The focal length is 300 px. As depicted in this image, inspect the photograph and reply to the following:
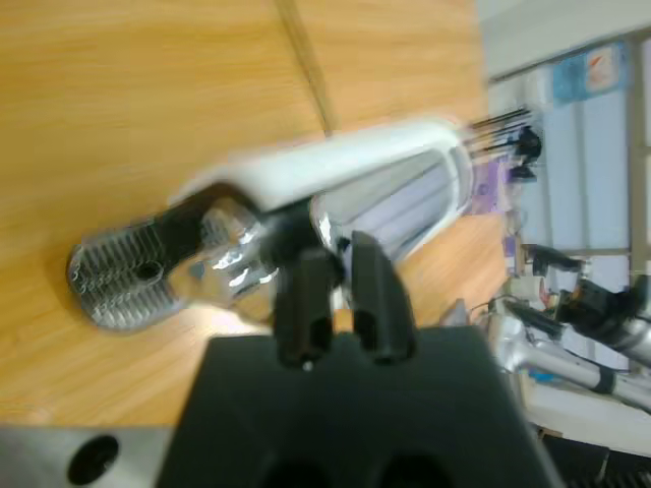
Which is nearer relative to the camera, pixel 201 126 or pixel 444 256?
pixel 201 126

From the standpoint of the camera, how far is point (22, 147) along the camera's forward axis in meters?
0.218

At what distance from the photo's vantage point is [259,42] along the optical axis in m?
0.346

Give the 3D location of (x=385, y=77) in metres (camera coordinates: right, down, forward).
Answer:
(0.089, -0.313, 0.507)

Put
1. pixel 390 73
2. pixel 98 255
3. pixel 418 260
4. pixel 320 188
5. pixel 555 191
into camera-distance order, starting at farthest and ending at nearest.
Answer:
pixel 555 191, pixel 418 260, pixel 390 73, pixel 98 255, pixel 320 188

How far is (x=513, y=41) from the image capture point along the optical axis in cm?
145.3

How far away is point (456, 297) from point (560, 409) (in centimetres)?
216.5

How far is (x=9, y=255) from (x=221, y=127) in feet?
0.694

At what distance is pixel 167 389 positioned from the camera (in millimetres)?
295

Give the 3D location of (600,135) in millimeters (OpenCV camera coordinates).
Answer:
(1387, -662, 1529)

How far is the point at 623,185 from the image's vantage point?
156.4cm

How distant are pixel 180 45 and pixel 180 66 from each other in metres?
0.021

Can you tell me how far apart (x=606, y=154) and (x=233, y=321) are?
2.066 metres

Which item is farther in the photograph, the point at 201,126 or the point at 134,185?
the point at 201,126

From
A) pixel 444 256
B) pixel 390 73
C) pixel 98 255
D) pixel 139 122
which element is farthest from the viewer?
pixel 444 256

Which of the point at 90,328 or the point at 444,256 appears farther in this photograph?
the point at 444,256

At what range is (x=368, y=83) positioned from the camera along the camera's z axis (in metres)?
0.480

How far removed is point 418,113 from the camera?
1.922ft

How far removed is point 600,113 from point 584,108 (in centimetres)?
7.9

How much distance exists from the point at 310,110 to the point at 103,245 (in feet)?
0.967

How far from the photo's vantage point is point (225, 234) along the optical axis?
14.5 cm

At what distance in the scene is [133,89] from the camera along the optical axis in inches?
10.45

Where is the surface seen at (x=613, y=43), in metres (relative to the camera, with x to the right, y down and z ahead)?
(1.219, -0.955, 1.238)
